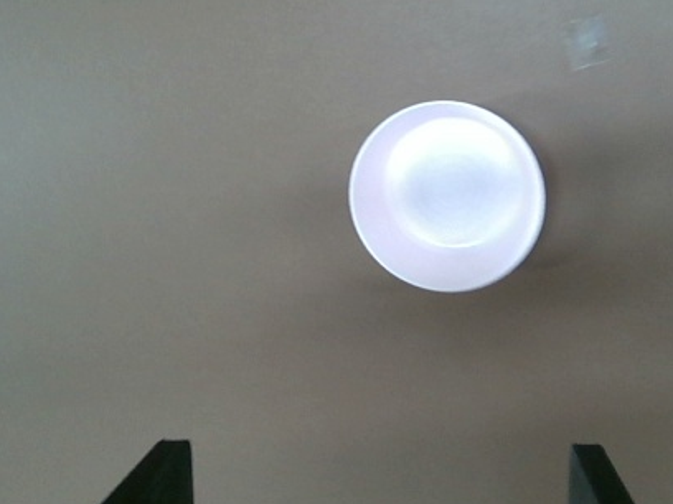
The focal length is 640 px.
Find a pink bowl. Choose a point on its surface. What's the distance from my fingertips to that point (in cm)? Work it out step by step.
Where the fingertips would meet: at (384, 456), depth ≈ 16.4 cm
Pink bowl: at (446, 195), depth ≈ 42.9 cm
Forward = object depth - fingertip depth = 42.9 - 16.4 = 26.5 cm
Right of the fingertips ≈ 2.5 cm
Down from the fingertips ≈ -7.5 cm
Distance = sqrt(forward^2 + right^2 + down^2) = sqrt(26.5^2 + 2.5^2 + (-7.5)^2) = 27.7 cm
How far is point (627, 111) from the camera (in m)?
0.406
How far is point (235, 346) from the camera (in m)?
0.483
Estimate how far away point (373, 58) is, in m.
0.422
